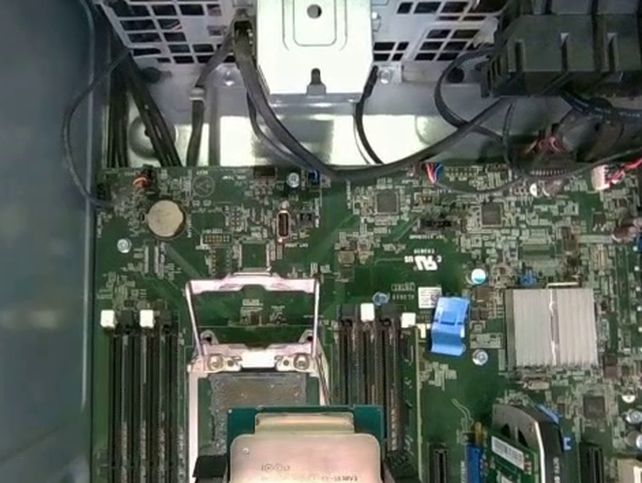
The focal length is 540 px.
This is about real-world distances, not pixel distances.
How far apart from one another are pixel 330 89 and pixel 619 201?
19.1 cm

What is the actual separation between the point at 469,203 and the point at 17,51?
0.769 ft

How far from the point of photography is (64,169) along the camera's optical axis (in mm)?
256

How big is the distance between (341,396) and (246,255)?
0.300ft

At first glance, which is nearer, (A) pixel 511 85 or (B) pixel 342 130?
(A) pixel 511 85

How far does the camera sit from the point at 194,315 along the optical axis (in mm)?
285

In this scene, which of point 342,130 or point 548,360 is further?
point 342,130

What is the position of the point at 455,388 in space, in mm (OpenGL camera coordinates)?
(73, -79, -297)

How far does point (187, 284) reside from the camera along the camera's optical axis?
291 mm

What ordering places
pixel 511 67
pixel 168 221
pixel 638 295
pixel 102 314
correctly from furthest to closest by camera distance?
pixel 638 295 > pixel 168 221 > pixel 102 314 > pixel 511 67

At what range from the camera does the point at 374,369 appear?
0.291 metres

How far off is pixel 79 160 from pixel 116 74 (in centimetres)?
6.8

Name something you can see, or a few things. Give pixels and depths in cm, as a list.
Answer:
- green motherboard [385,216]: 30.6 cm
- cpu cover [252,285]: 29.4 cm

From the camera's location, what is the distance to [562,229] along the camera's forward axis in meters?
0.312

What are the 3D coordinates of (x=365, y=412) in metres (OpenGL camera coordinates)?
(0.013, -0.051, -0.161)

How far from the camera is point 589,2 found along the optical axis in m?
0.246

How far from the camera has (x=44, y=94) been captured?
0.233 m

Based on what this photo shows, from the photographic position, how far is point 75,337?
26.6 cm
